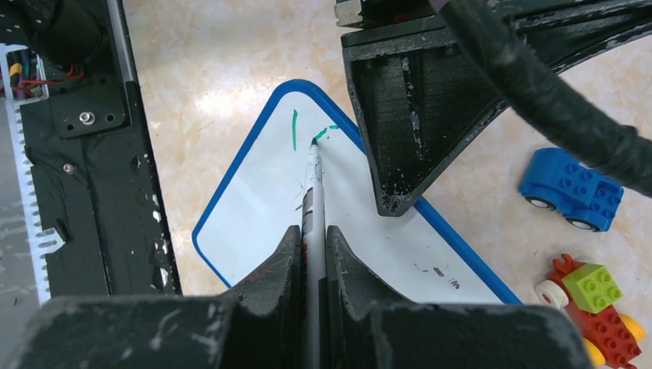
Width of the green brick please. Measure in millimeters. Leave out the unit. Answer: 38
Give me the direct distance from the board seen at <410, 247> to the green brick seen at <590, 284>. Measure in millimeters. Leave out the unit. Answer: 232
